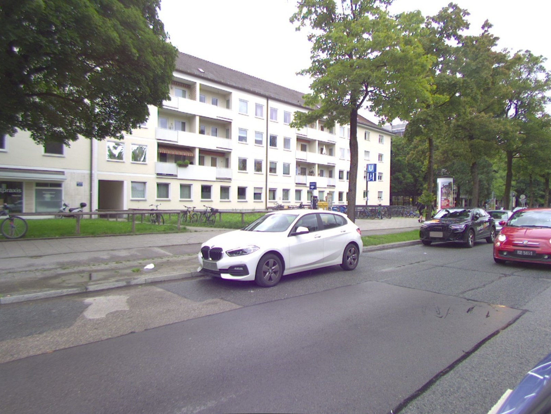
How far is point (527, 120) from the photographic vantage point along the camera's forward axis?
2351 centimetres

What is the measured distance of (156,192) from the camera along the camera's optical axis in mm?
29054

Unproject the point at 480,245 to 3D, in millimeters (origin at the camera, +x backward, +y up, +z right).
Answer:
(-13765, -1445, 8085)

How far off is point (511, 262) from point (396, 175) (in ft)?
175

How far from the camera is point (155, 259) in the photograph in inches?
340

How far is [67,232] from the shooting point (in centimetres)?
1166

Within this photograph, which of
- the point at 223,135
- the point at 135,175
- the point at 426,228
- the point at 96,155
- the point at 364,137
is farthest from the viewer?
the point at 364,137

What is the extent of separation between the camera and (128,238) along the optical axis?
38.5 ft

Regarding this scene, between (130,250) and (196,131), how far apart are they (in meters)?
23.7

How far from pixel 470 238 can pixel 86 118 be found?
16.9 metres

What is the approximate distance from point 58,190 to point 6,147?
400cm

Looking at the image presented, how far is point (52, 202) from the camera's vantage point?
23699 mm

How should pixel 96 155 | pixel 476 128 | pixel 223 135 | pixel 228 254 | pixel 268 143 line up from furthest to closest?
pixel 268 143 > pixel 223 135 > pixel 96 155 > pixel 476 128 > pixel 228 254

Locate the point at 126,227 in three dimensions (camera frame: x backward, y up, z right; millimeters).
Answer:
(-14289, -816, -6312)

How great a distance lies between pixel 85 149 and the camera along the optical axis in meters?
25.1

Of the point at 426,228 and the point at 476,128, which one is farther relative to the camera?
the point at 476,128

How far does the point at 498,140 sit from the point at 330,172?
26608mm

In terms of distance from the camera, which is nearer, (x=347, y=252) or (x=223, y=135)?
(x=347, y=252)

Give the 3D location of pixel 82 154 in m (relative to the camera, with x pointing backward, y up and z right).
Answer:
(-24.98, 3.74, -14.37)

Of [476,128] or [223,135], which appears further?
[223,135]

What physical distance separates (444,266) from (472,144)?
16911 millimetres

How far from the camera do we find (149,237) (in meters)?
12.1

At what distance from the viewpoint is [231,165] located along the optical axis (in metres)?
34.5
